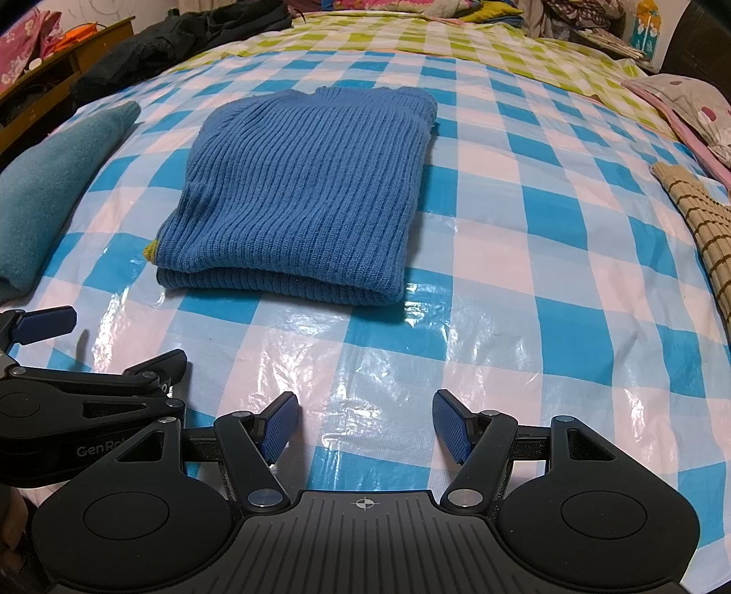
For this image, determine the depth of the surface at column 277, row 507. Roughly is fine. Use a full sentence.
From the lens, the surface at column 277, row 507 is about 5 cm away.
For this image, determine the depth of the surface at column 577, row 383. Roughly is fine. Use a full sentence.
From the lens, the surface at column 577, row 383 is about 17 cm away.
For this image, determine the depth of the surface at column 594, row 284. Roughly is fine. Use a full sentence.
From the lens, the surface at column 594, row 284 is about 21 cm away.
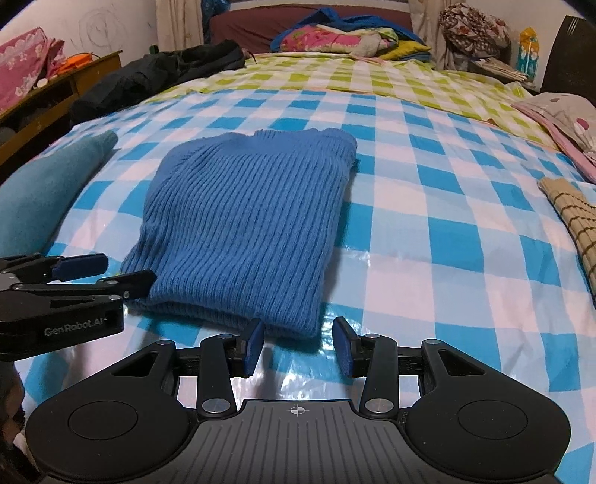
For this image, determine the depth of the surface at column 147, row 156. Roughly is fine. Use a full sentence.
From the lens, the surface at column 147, row 156 is about 36 cm away.
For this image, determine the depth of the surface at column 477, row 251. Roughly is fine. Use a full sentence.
From the lens, the surface at column 477, row 251 is about 22 cm away.
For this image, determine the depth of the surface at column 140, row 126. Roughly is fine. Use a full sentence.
From the lens, the surface at column 140, row 126 is about 46 cm away.
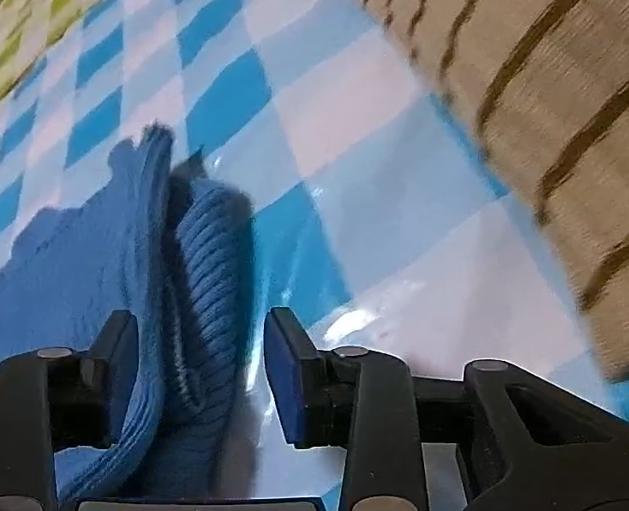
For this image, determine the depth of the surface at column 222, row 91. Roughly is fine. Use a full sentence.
From the lens, the surface at column 222, row 91 is about 32 cm away.
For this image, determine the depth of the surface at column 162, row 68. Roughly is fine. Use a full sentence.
From the lens, the surface at column 162, row 68 is about 40 cm away.
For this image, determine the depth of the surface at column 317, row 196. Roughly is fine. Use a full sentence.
From the lens, the surface at column 317, row 196 is about 23 cm away.
